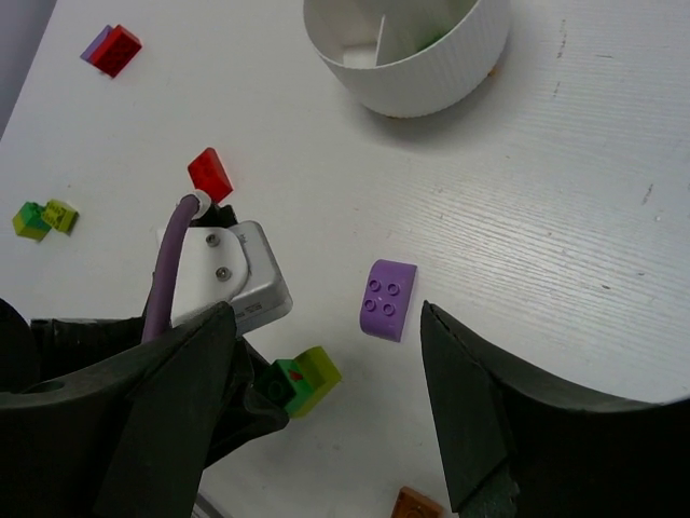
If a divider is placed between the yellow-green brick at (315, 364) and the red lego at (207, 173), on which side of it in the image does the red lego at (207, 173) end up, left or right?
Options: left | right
left
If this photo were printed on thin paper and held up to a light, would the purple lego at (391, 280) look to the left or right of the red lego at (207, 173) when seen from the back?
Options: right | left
left
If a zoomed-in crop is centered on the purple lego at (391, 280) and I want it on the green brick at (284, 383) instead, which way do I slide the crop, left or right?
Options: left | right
left
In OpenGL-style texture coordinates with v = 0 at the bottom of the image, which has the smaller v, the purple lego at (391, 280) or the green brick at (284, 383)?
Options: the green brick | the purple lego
the green brick
